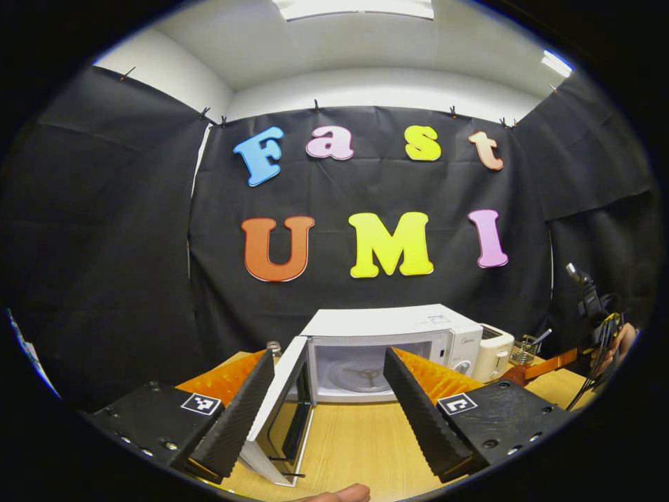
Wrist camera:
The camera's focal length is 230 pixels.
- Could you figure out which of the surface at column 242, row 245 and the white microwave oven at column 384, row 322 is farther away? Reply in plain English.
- Ranking the surface at column 242, row 245 and the white microwave oven at column 384, row 322 by depth, the farther comes out as the surface at column 242, row 245.
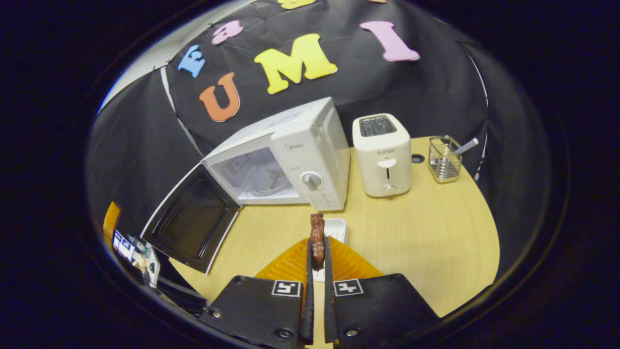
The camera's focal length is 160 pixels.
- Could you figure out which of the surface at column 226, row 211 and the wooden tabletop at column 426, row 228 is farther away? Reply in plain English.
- Ranking the surface at column 226, row 211 and the wooden tabletop at column 426, row 228 by depth, the farther comes out as the surface at column 226, row 211.
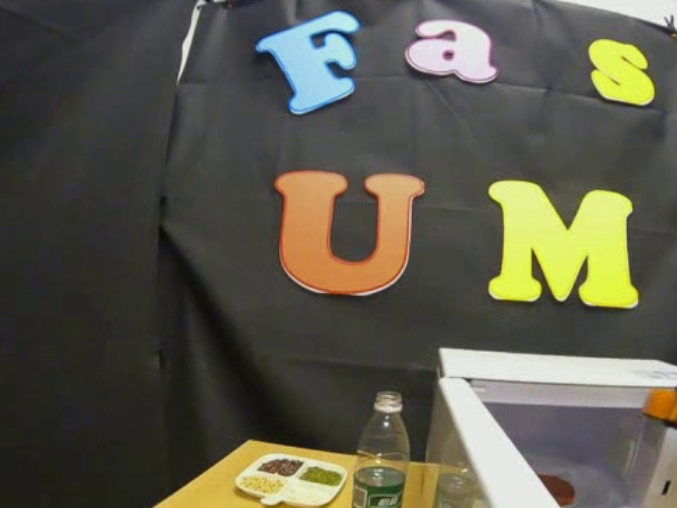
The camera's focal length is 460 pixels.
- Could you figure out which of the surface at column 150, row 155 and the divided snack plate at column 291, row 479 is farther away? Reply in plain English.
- Ranking the surface at column 150, row 155 and the divided snack plate at column 291, row 479 by depth, the farther comes out as the surface at column 150, row 155.
